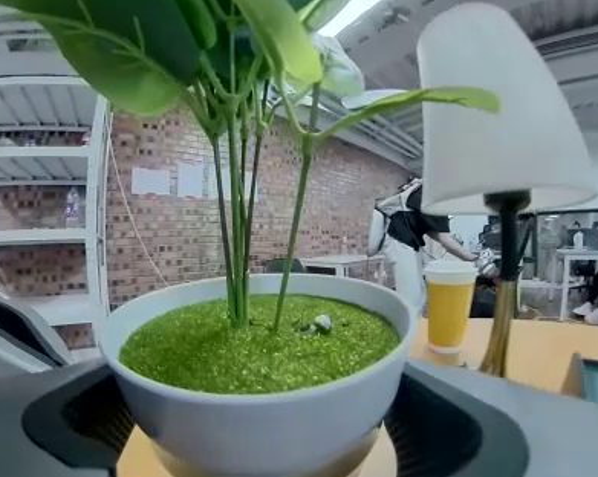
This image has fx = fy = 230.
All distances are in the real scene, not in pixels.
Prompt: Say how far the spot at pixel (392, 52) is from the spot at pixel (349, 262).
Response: 6.9 feet

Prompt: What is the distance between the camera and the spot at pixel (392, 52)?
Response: The camera is 6.3 feet from the spot at pixel (392, 52).

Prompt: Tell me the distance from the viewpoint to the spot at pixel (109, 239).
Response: That's 4.7 feet.

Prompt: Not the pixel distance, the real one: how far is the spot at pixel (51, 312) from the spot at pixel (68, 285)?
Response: Approximately 2.6 feet.

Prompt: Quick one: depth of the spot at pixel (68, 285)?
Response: Approximately 3.9 feet.

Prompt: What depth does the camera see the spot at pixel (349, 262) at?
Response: The spot at pixel (349, 262) sits about 7.5 feet away.

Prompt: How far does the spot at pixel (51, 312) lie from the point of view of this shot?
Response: 2.2 feet, roughly.

